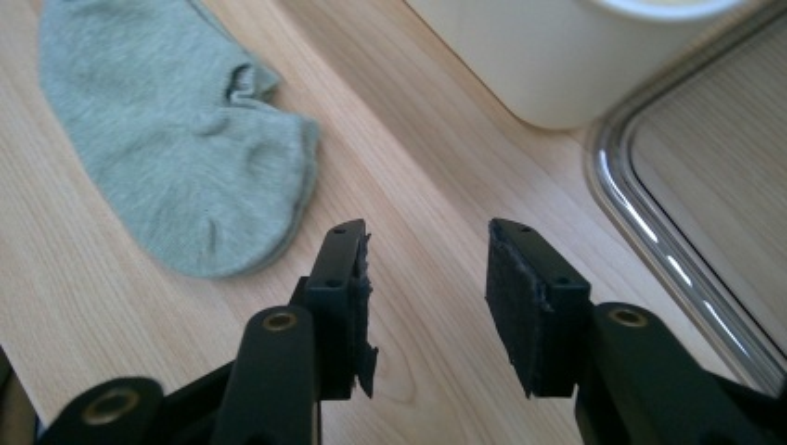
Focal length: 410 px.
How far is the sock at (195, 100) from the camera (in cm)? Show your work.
Real span ≈ 8.6 cm
Edges: (94, 180), (251, 56)
Span in the image = √((251 − 94)² + (180 − 56)²) = 200 px
Distance = focal length × real span / span in the image = 410 × 8.6 / 200 = 17.6 cm
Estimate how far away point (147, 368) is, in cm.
15.5
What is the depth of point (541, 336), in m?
0.072
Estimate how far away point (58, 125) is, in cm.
17.8
